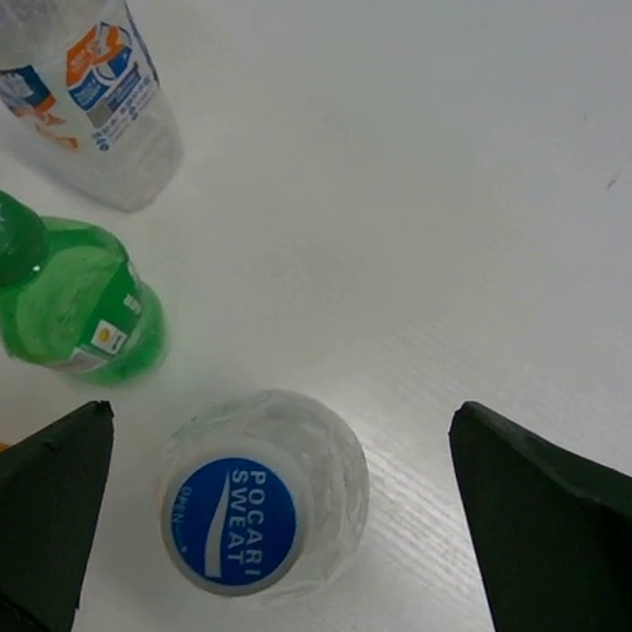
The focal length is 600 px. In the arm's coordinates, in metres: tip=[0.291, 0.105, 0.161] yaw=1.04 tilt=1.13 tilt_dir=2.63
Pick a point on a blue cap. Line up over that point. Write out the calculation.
Blue cap: at (252, 514)
Going straight down, the gripper lands at: (296, 460)
Gap right in the image ≈ -0.004 m
Gap up in the image ≈ -0.022 m
Image right, in the arm's axes = (cos(yaw), sin(yaw)) = (cos(1.04), sin(1.04)) = (0.506, 0.862)
Image up, in the arm's axes = (-sin(yaw), cos(yaw)) = (-0.862, 0.506)
Move = gap right · image right + gap up · image up = -0.004 · (0.506, 0.862) + (-0.022) · (-0.862, 0.506) = (0.017, -0.015) m
Goal = tip + move = (0.291, 0.105) + (0.017, -0.015) = (0.308, 0.090) m
Distance to move = √(0.017² + (-0.015)²) = 0.023 m
Lined up before moving (within 0.02 m)? 0.023 ≥ 0.02, so no
